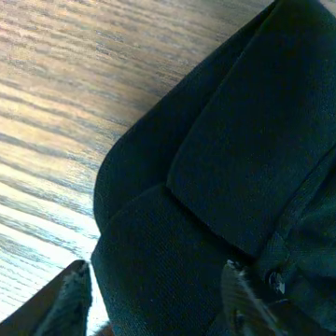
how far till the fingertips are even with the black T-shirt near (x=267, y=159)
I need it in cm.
I'd say 4.1 centimeters.

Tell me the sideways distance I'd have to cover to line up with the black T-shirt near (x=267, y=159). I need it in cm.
It's 4.5 centimeters right.

